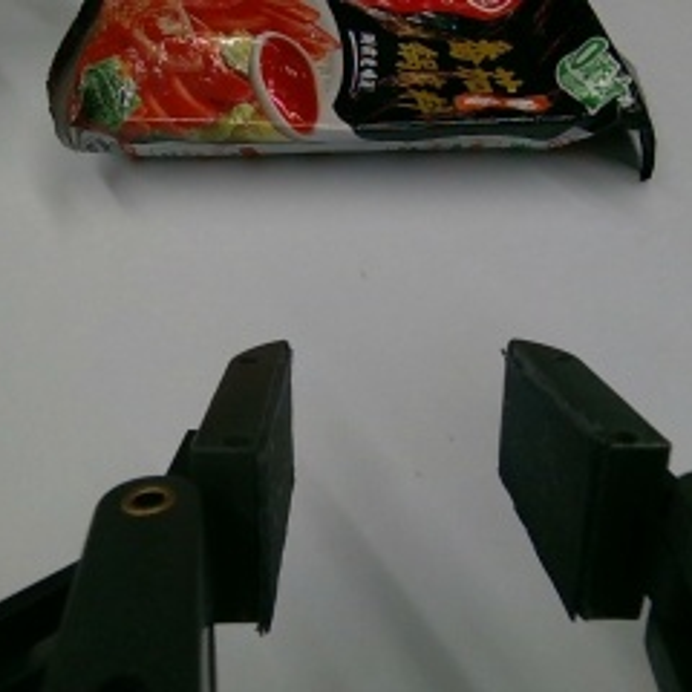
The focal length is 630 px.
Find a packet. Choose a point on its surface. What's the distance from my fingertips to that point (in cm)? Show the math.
Where the fingertips would meet: pixel (394, 382), depth ≈ 11.2 cm
Packet: pixel (185, 79), depth ≈ 21.3 cm
Ahead = object depth − fingertip depth = 21.3 − 11.2 = 10.1 cm
Right of the fingertips ≈ -6.3 cm
Down from the fingertips ≈ -9.7 cm
Total distance = √(ahead² + right² + down²) = √(10.1² + (-6.3)² + (-9.7)²) = 15.4 cm
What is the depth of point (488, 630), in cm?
13.5
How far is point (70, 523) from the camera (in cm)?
15.3
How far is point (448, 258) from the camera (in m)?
0.201
